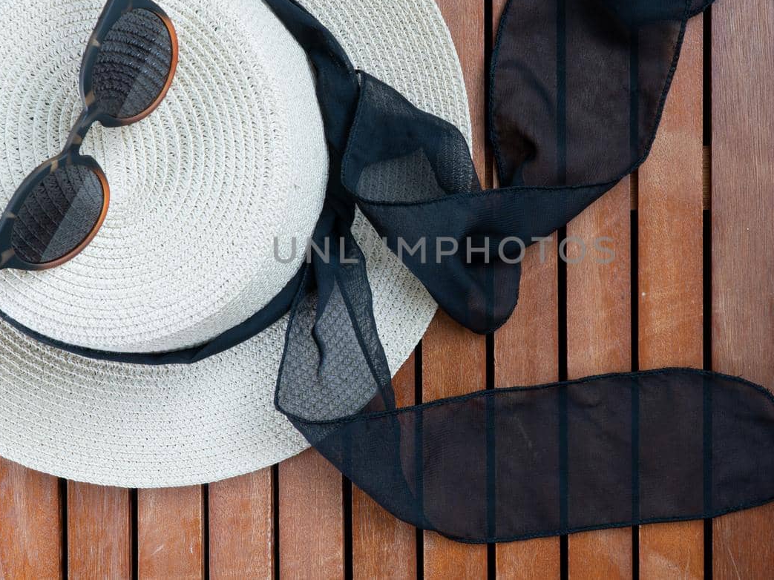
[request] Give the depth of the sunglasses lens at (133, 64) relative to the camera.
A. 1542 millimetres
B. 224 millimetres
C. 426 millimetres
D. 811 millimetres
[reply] C
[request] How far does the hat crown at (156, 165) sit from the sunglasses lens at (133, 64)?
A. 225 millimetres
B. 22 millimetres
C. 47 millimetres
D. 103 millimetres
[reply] C
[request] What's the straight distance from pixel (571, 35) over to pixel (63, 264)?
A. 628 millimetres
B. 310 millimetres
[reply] B
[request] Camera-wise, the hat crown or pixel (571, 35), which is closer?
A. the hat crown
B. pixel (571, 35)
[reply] A
